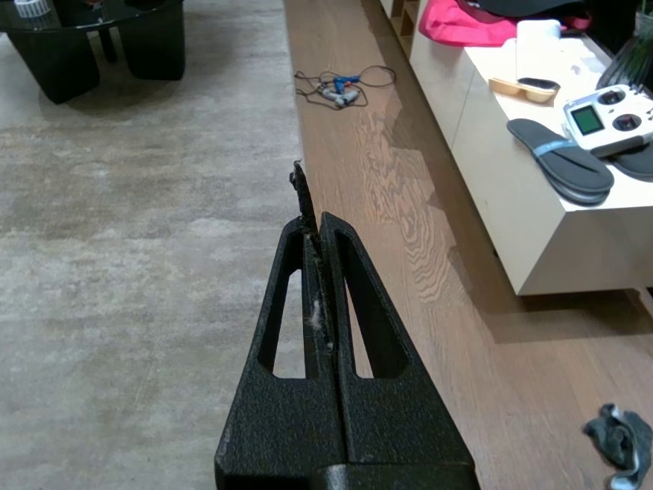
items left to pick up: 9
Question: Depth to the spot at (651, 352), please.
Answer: Around 1.26m.

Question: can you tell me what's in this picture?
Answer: a black gripper points out over a grey rug and a wooden floor, with a cluttered white cabinet on the right, a tangle of cables on the floor and part of a dark table at the top left.

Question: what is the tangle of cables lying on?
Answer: the wooden floor

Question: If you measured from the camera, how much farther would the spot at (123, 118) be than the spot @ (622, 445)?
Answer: 0.73m.

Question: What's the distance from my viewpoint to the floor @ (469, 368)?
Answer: It's roughly 1.20m from the lens.

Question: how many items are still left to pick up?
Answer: 9 items

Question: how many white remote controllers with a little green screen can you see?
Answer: there's one.

